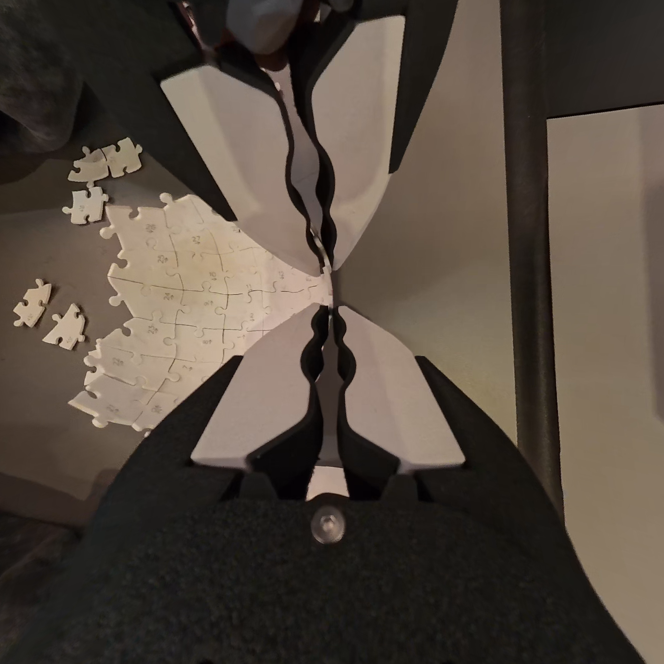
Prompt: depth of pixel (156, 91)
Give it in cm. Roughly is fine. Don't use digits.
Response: seven centimetres

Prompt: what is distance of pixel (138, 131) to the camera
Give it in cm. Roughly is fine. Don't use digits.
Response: seven centimetres

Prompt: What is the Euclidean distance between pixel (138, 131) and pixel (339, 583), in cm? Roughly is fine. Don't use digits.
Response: eleven centimetres

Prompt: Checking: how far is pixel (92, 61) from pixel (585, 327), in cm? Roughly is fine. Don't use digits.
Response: twenty-four centimetres

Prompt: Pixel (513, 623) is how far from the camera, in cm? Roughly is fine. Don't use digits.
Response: four centimetres

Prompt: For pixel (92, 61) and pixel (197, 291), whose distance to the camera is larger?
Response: pixel (197, 291)

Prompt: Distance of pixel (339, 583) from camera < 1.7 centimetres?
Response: nope

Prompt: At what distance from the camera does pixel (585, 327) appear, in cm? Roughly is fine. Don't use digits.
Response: seventeen centimetres

